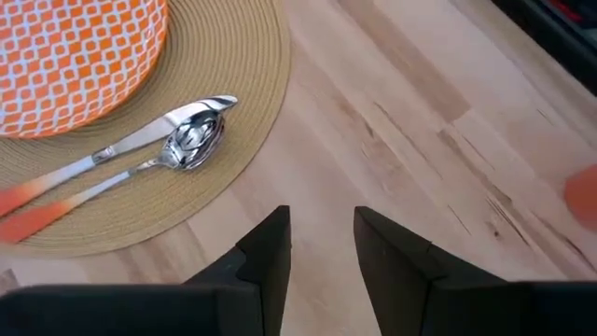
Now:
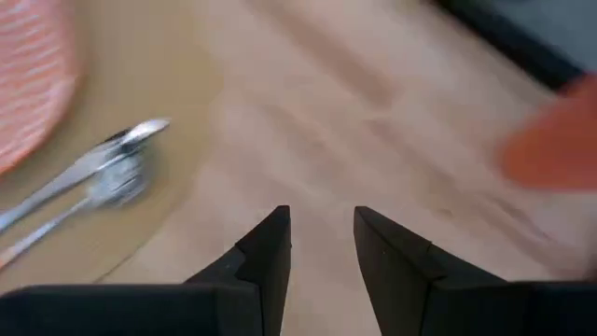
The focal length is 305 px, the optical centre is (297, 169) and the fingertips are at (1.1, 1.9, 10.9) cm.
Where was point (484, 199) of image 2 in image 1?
[538, 224]
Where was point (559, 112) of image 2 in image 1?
out of view
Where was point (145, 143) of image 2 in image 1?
[213, 117]
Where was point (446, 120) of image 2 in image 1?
[516, 144]
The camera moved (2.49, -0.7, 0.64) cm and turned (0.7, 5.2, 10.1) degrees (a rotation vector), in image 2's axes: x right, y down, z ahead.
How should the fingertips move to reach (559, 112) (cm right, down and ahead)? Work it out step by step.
In image 1: out of view, so can't triangulate
Depth by eye ≈ 18.1 cm
Right of the camera ≈ 15.8 cm
Down from the camera ≈ -3.4 cm
From the fingertips = (right, down, depth) - fingertips = (15.8, -3.4, 18.1) - (1.1, 1.9, 10.9) = (14.7, -5.3, 7.2) cm
Would closing now pinch that exact spot? no
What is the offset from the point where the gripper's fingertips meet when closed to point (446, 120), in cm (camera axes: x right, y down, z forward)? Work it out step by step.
In image 1: (516, 144)
Lens distortion: small, but the point shifts too little to triangulate reliably
Depth by eye ≈ 27.3 cm
Right of the camera ≈ 13.5 cm
Down from the camera ≈ -4.4 cm
From the fingertips = (right, down, depth) - fingertips = (13.5, -4.4, 27.3) - (1.1, 1.9, 10.9) = (12.4, -6.3, 16.4) cm
Would closing now pinch that exact spot? no
